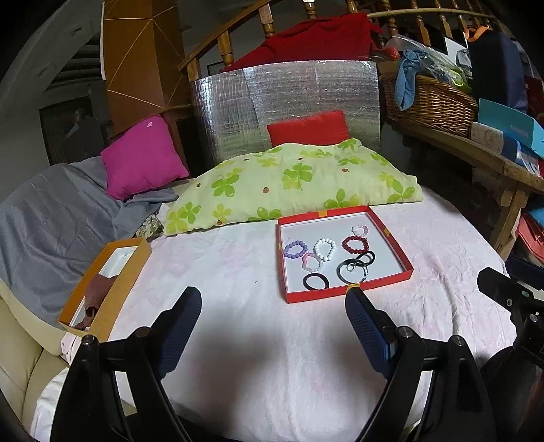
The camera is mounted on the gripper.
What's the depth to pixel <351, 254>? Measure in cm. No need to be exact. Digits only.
45
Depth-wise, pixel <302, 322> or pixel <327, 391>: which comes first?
pixel <327, 391>
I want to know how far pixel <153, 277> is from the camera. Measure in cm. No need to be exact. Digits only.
50
